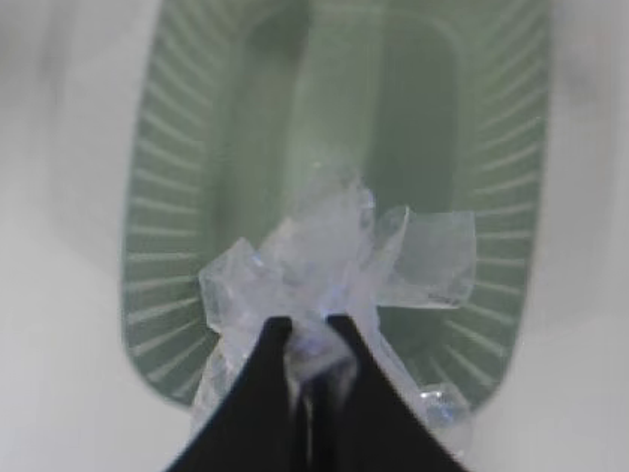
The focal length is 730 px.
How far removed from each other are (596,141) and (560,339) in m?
0.098

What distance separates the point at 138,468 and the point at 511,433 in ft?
0.590

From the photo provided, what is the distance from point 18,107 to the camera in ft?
1.235

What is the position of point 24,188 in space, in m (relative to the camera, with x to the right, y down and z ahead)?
(-0.148, -0.025, 0.375)

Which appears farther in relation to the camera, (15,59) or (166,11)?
(15,59)

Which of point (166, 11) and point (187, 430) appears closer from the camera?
point (166, 11)

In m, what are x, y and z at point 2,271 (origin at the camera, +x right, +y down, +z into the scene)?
(-0.157, 0.018, 0.373)

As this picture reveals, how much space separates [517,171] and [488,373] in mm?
106

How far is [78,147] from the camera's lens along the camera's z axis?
1.228 feet

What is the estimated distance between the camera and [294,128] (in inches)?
14.46

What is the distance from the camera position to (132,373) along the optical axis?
36.8cm

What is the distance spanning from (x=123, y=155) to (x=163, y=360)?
0.413ft

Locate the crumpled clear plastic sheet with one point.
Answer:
(331, 259)

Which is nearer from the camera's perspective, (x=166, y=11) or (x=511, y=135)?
(x=166, y=11)

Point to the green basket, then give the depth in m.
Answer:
(166, 153), 0.318 m

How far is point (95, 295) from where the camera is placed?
0.371 m

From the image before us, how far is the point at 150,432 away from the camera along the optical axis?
367mm

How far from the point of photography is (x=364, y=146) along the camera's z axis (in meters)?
0.366

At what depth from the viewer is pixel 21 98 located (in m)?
0.377
